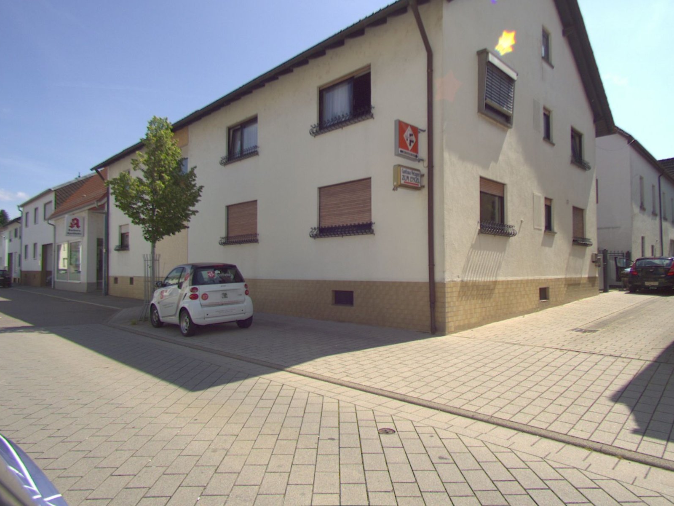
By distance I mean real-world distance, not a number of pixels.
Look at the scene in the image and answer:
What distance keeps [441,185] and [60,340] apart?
8.27m

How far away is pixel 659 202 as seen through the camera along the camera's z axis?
2485 cm

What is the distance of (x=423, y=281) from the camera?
8.99 metres

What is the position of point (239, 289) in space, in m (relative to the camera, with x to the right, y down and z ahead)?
(-2.22, 0.82, 9.74)

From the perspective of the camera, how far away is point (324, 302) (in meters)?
11.2

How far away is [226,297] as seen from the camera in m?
9.47

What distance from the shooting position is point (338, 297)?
11.1m

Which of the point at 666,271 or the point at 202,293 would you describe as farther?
the point at 666,271

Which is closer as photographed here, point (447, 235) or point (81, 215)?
point (447, 235)

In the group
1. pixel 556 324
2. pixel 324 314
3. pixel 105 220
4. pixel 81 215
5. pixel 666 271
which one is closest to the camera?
pixel 556 324

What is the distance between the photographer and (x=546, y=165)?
41.2ft

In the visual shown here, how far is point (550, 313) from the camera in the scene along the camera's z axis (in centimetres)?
1090

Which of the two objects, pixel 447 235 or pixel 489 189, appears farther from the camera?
pixel 489 189

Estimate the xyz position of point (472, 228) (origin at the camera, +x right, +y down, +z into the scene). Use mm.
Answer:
(3029, -524, 9319)

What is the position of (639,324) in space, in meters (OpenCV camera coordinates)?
(6.71, 1.54, 9.10)

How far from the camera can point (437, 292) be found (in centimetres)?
863

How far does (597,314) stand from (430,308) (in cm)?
506

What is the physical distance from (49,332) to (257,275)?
554cm

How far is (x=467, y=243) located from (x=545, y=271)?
454 cm

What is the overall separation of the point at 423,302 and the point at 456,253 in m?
1.25

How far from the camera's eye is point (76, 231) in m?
26.8

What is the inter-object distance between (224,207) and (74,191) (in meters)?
25.3

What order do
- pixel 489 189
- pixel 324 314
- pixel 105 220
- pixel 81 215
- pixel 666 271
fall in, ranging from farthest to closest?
pixel 81 215 > pixel 105 220 > pixel 666 271 > pixel 324 314 > pixel 489 189
